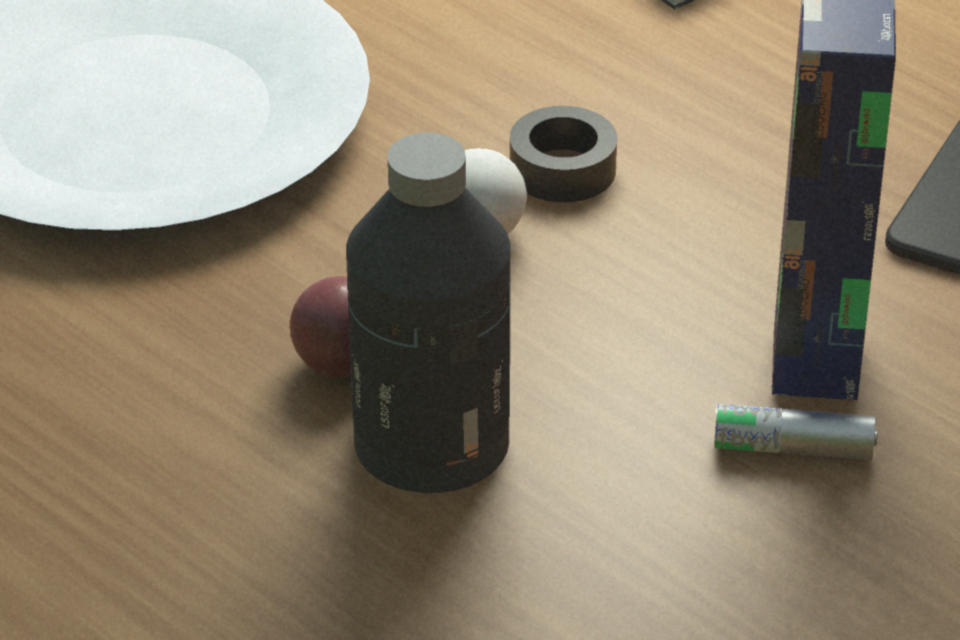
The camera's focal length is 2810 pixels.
Prompt: Can you tell if the plate at pixel [168, 105] is closer to the camera than the box at pixel [832, 195]? Answer yes or no.
Response: No

Prompt: In this image, is the point at [876, 123] over 23 in away from the camera? Answer yes or no.
Response: Yes

Prompt: What's the distance from my viewpoint to the battery at pixel [795, 432], in inches?
Response: About 45 in

Prompt: Estimate the true distance between the battery at pixel [795, 432] and the plate at pixel [168, 105]. (Unit: inches)
Response: About 15 in

